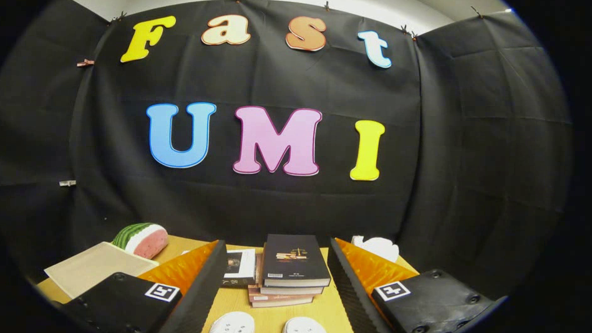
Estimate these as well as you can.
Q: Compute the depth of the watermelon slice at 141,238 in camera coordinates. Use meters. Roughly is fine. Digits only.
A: 0.49
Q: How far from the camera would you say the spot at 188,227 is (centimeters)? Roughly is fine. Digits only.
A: 83
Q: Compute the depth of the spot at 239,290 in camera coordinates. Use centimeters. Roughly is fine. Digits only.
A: 46
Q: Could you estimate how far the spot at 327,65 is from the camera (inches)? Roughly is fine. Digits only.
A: 34
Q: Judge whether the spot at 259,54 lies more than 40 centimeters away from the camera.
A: yes
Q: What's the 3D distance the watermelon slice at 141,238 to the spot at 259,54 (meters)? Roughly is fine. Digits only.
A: 0.98
